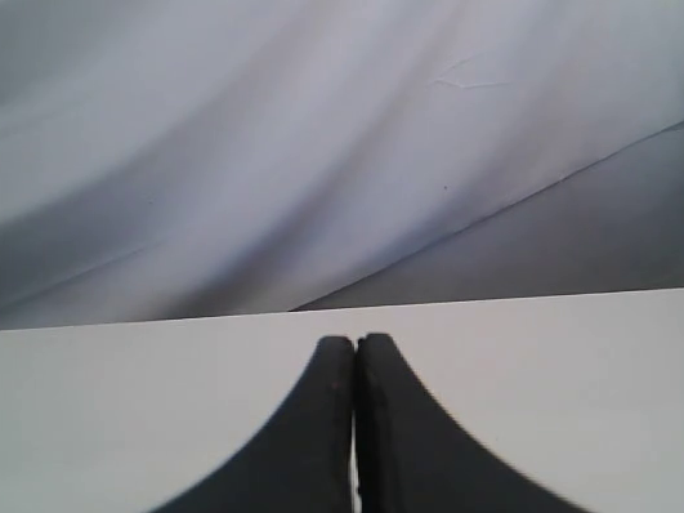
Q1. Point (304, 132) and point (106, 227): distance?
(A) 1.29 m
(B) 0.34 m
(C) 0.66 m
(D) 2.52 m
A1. B

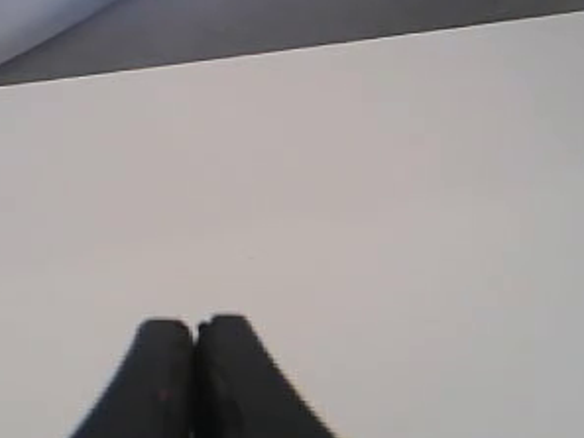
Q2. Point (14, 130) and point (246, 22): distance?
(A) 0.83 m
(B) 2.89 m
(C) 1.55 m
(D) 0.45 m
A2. D

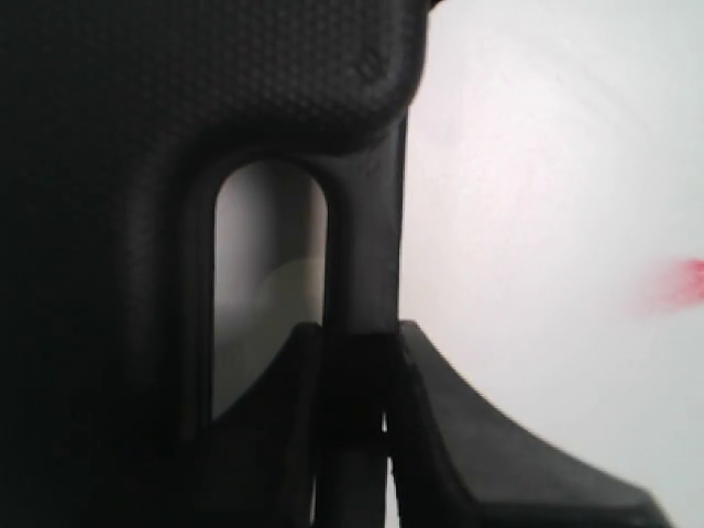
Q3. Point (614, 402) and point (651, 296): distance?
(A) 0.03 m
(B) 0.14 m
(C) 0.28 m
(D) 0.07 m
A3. A

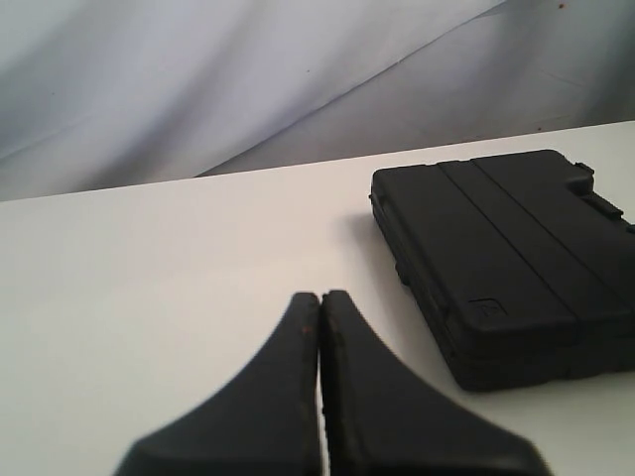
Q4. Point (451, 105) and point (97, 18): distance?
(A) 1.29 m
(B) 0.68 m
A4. B

